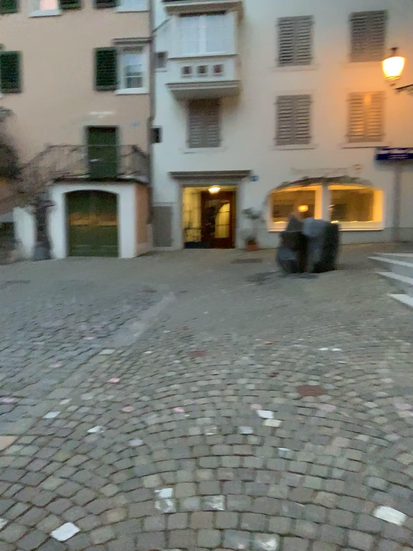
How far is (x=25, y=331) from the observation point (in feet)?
16.1

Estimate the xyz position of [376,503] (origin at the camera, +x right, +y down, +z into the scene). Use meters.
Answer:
(0.73, 1.01, 1.96)

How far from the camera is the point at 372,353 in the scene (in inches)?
153

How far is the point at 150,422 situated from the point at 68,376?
1.12 metres

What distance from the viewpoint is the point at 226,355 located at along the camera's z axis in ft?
13.2

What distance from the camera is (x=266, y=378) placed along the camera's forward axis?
135 inches

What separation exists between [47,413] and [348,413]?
1.90 m

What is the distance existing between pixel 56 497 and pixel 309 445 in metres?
1.29

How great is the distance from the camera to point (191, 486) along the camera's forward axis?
6.93 ft

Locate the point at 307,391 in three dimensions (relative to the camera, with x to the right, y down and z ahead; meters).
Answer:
(0.70, 0.84, 3.15)

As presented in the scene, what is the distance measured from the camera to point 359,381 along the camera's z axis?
3.30 metres

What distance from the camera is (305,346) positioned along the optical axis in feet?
13.7

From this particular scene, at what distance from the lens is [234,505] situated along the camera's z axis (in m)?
1.98

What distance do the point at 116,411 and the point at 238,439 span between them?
86 cm

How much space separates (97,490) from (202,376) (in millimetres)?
1509

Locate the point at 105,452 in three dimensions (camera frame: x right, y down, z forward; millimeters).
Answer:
(-533, 969, 2426)

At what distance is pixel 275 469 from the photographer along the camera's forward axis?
7.32ft
